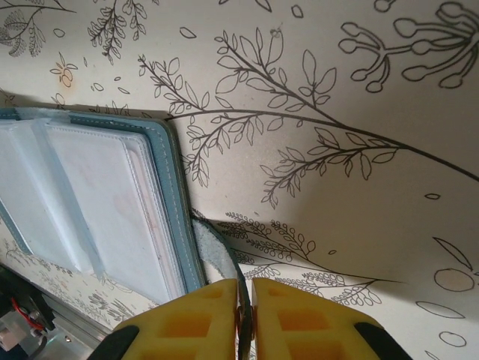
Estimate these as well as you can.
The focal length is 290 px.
### Alignment to the card holder at [112, 187], two components please: lateral and vertical. Measure in mm.
56 mm to the left and 16 mm up

### what is distance of the card holder at [112, 187] to the camera
Measure in mm.
124 mm

